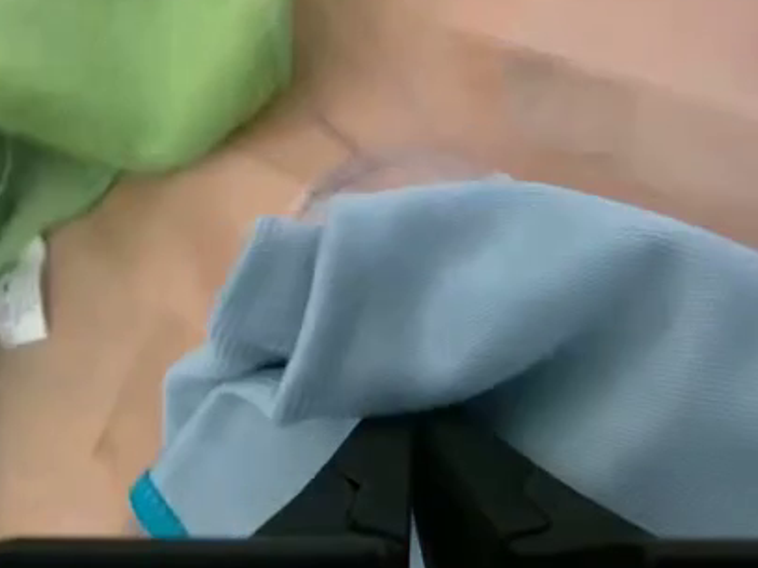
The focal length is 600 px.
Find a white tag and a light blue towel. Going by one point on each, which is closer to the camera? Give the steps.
White tag: pixel (19, 310), depth ≈ 18.8 cm
Light blue towel: pixel (703, 388), depth ≈ 8.9 cm
Comparison: 8.9 < 18.8
Closer to the camera: light blue towel
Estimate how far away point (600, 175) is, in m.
0.120
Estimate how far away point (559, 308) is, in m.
0.091
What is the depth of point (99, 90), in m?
0.153
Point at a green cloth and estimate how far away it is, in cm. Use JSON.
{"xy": [110, 66], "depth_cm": 15.5}
